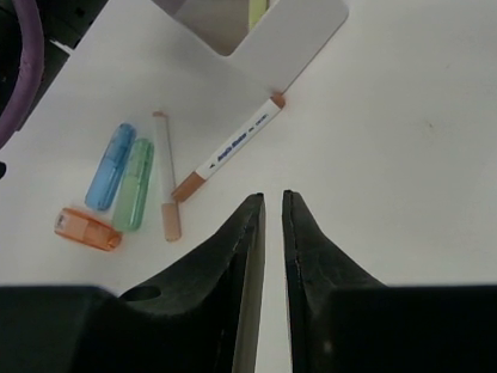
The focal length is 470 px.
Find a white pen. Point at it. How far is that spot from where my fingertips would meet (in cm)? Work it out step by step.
Where the fingertips would meet: at (273, 203), depth ≈ 14.9 cm
White pen: at (196, 179), depth ≈ 38.5 cm
Forward = object depth - fingertip depth = 38.5 - 14.9 = 23.6 cm
Right of the fingertips ≈ -7.1 cm
Down from the fingertips ≈ 1.2 cm
Total distance = √(forward² + right² + down²) = √(23.6² + (-7.1)² + 1.2²) = 24.7 cm
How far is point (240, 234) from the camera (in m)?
0.112
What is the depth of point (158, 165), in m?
0.422
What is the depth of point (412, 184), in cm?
30.4
